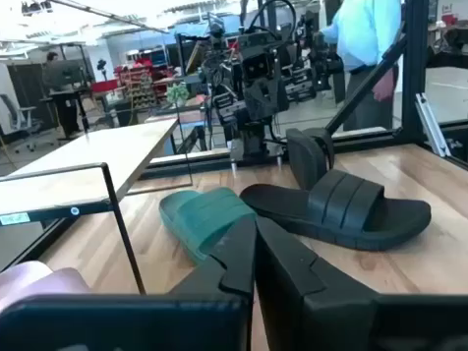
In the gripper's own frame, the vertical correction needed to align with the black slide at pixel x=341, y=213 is 126 millimeters down.
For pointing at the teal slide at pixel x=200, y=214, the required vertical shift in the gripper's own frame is down.
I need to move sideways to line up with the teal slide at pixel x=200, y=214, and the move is 50 millimeters to the left.
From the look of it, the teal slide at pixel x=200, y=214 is 423 millimeters from the camera.
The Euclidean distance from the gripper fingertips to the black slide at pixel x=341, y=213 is 323 millimeters.
